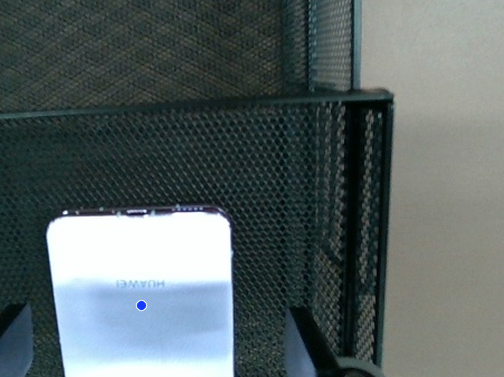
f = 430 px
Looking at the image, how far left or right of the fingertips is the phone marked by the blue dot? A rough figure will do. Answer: left: 1 centimetre
